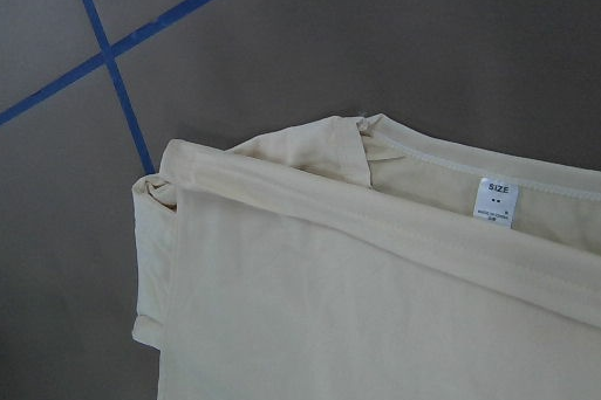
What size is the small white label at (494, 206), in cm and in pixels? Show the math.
True size ~ 2.3 cm
Endpoints: (491, 221), (501, 182)
Apparent size = sqrt((501 - 491)**2 + (221 - 182)**2) = 40 px
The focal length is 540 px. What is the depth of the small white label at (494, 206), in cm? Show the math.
Distance from the camera = focal length * true size / apparent size = 540 * 2.3 / 40 = 31.1 cm
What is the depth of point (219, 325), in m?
0.403
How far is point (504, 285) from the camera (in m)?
0.299
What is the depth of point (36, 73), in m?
0.469
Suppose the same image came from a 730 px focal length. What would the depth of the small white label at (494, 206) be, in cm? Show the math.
Distance from the camera = focal length * true size / apparent size = 730 * 2.3 / 40 = 42.0 cm
